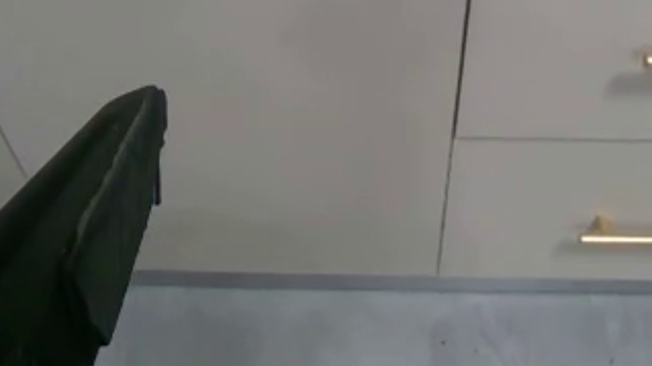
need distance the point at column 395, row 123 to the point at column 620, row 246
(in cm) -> approx 25.7 cm
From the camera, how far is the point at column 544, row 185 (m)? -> 0.550 m from the camera.
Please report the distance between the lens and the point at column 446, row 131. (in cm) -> 51.1 cm, roughly.
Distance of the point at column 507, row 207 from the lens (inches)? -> The camera is 22.5 in from the point at column 507, row 207.
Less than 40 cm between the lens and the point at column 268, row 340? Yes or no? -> no
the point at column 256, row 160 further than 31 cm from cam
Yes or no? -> yes
